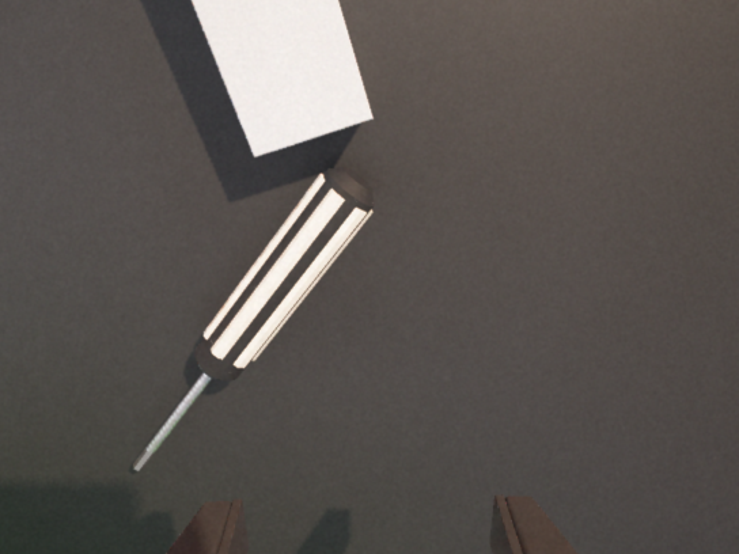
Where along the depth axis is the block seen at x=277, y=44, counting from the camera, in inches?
about 4.6 in

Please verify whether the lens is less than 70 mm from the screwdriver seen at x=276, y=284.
no

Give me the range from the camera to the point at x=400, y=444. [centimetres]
about 19.0 cm

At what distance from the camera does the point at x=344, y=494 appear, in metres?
about 0.199 m

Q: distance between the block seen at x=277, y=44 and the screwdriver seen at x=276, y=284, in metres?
about 0.060 m

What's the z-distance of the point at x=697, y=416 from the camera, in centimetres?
about 19.0 cm

